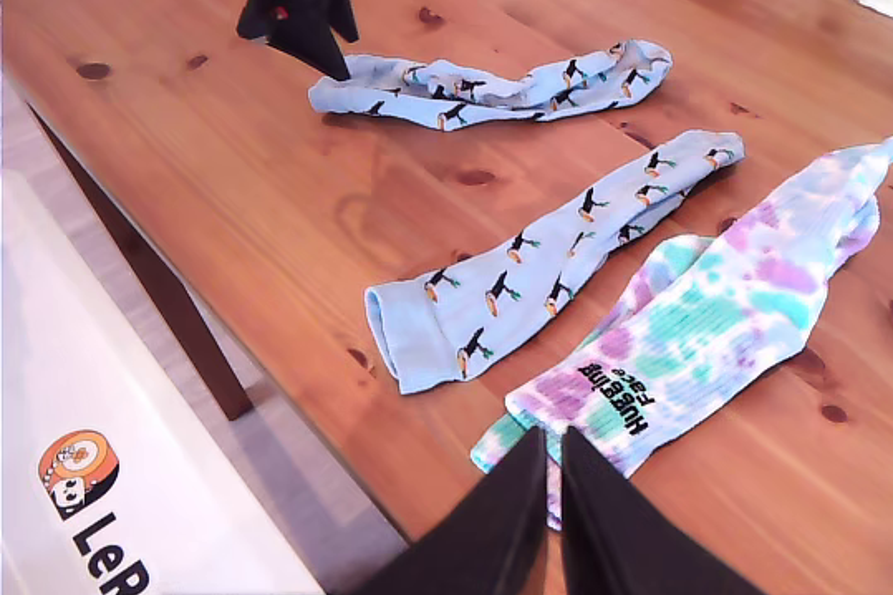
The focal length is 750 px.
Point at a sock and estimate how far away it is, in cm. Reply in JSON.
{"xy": [443, 96], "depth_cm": 58.9}
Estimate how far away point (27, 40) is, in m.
0.667
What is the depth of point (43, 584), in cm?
34.5
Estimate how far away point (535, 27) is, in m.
0.680
